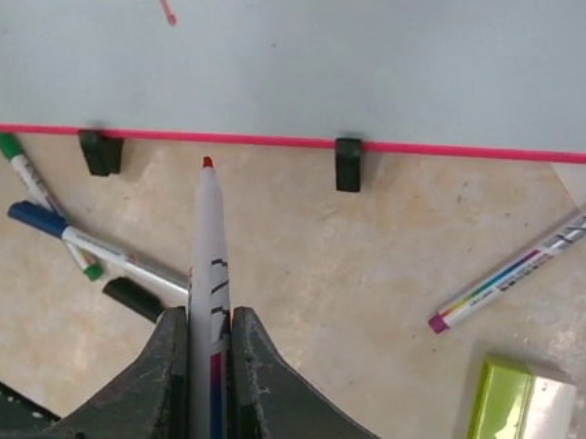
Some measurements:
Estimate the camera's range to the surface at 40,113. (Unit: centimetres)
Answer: 34.9 centimetres.
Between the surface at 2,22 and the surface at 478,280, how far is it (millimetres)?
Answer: 289 millimetres.
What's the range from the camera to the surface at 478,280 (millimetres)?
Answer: 319 millimetres.
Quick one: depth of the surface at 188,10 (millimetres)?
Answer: 281 millimetres.
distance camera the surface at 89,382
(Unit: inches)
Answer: 14.5 inches.
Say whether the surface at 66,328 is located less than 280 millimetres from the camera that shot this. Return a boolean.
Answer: False
